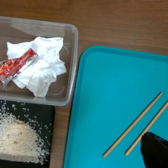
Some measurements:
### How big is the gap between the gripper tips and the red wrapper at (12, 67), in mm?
Around 352mm

